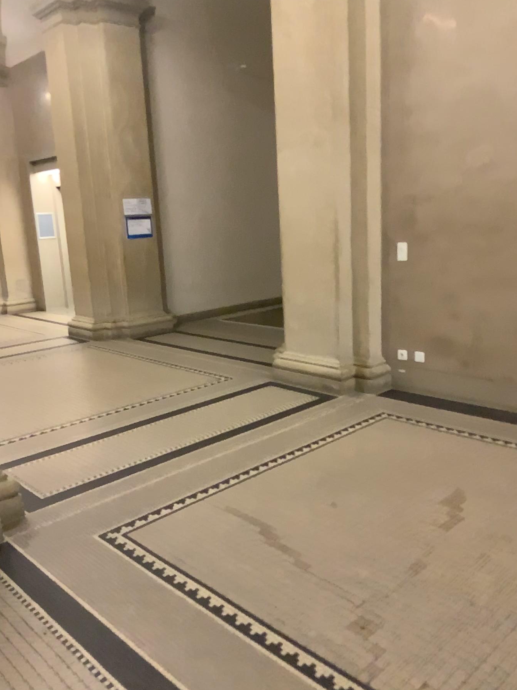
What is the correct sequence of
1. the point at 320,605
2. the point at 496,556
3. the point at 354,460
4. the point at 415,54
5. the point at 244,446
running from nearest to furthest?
the point at 320,605
the point at 496,556
the point at 354,460
the point at 244,446
the point at 415,54

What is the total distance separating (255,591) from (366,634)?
0.49 metres

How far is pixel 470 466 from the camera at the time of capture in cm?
356

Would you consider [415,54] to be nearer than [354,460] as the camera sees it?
No

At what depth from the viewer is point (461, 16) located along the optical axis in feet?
13.9

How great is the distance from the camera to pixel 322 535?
287cm

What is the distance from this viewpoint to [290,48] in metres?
4.77

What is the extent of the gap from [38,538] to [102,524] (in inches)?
12.0

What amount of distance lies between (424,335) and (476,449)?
1365 millimetres

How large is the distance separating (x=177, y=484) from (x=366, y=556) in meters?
1.25

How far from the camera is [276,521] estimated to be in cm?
302

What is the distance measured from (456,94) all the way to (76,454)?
3.66 metres

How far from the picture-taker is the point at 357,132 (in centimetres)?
482

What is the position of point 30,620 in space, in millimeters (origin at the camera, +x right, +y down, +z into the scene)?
(-879, 1058, 2367)

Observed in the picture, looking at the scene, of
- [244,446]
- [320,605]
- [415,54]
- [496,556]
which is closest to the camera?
[320,605]

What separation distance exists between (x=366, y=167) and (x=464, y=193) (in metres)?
0.81

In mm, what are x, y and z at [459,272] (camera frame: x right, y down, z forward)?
(1526, -554, 4633)

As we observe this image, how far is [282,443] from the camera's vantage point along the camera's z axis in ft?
13.3

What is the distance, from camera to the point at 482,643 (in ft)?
6.99

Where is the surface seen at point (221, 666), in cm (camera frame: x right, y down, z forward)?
(-13, 109, 208)

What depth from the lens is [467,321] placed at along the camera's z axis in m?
4.66

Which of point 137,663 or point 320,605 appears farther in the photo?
point 320,605

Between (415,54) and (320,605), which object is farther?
(415,54)
